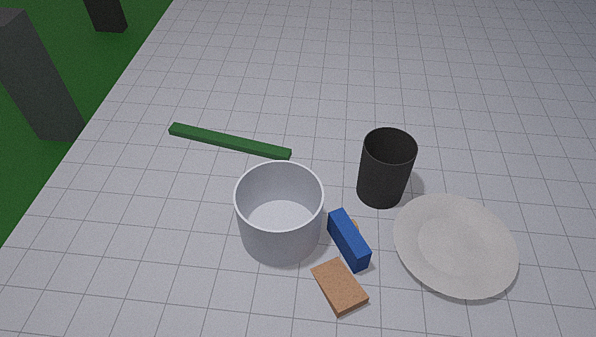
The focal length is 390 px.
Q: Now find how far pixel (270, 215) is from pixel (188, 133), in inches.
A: 8.2
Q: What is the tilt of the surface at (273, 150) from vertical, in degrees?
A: 88
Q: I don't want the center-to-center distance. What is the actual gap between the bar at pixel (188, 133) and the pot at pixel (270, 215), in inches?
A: 2.8
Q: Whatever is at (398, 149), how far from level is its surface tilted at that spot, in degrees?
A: 89
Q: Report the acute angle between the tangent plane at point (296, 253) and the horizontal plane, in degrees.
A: 89
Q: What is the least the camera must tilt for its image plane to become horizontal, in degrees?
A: 42
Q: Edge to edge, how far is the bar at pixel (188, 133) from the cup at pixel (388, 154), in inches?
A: 4.4
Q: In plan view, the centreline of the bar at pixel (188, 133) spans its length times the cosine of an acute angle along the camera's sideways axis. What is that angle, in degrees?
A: 18
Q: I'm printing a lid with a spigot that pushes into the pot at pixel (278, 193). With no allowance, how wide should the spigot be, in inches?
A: 4.1
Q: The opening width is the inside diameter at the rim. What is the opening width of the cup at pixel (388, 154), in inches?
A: 2.6
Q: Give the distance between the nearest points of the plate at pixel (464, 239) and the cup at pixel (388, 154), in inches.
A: 0.5
